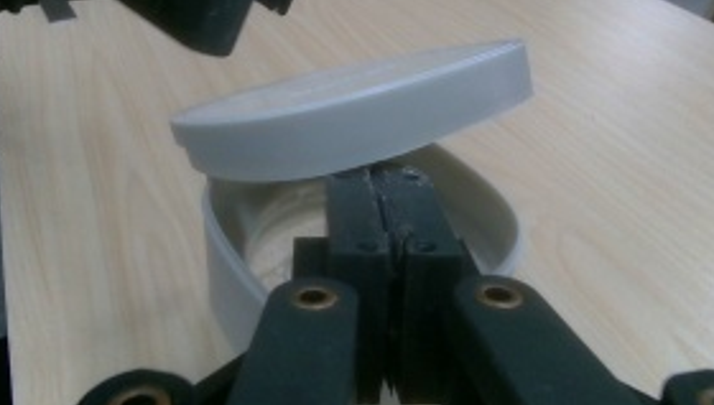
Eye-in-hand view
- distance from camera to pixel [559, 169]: 13.0 in
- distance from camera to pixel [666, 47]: 18.2 in
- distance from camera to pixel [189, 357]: 8.7 in
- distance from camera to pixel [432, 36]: 17.2 in
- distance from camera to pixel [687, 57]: 17.8 in
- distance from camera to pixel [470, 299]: 2.8 in
